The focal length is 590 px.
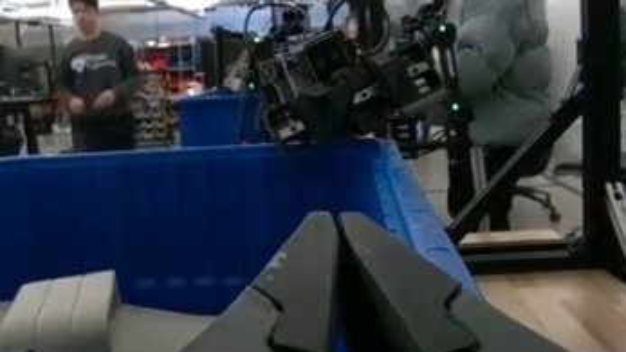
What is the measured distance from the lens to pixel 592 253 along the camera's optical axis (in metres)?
0.821

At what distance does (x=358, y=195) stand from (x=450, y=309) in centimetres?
55.8

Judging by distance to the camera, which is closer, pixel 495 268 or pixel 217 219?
pixel 217 219

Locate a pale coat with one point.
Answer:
(497, 27)

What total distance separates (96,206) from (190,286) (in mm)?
140

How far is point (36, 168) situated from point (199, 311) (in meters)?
0.247

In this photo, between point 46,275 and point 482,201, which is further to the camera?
point 482,201

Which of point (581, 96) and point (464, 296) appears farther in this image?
point (581, 96)

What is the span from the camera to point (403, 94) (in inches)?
23.65

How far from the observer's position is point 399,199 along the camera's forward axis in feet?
1.276

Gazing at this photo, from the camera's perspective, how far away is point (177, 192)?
0.648m

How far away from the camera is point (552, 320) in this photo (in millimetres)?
678

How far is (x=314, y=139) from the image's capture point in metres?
0.593

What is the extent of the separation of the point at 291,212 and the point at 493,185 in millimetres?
333

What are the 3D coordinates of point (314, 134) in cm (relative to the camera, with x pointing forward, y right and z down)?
(58.9, 0.1, -4.2)

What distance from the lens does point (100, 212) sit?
65.8 cm

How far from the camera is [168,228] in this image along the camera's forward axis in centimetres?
65.4

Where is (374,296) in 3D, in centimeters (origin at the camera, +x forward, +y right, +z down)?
(7.9, 0.8, 1.6)
